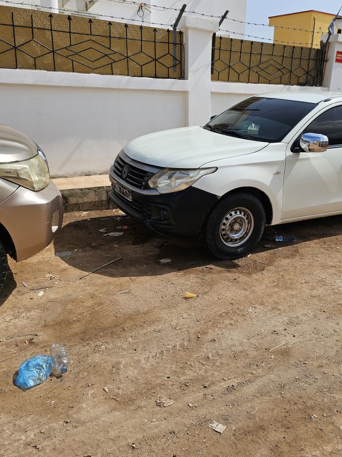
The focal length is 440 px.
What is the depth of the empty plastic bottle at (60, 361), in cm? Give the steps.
Opposite edges: (56, 343), (62, 374)
Actual size ≈ 22.2 cm
Size in the image = √((62 − 56)² + (374 − 343)²) = 32 px
Depth = focal length × actual size / size in the image = 440 × 22.2 / 32 = 305.2 cm
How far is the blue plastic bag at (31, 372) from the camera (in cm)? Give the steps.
Opposite edges: (13, 383), (52, 361)
Actual size ≈ 29.8 cm
Size in the image = √((52 − 13)² + (383 − 361)²) = 45 px
Depth = focal length × actual size / size in the image = 440 × 29.8 / 45 = 291.4 cm
